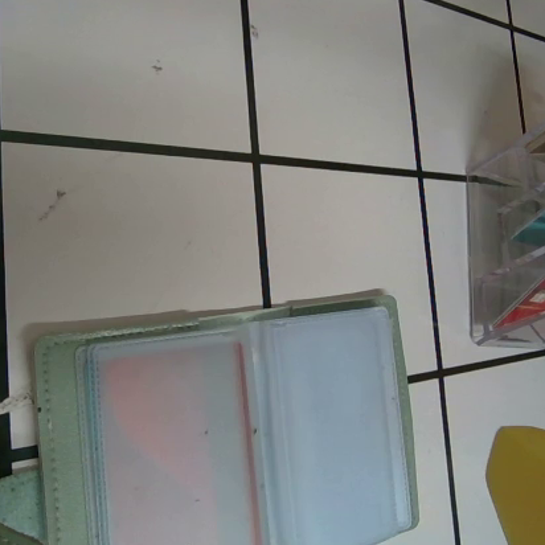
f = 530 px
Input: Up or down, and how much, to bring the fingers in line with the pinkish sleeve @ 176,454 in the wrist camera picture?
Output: 6.8 cm down.
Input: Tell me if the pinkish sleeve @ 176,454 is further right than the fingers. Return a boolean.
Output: False
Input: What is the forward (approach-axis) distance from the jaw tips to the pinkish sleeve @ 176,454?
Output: Roughly 6.3 cm.
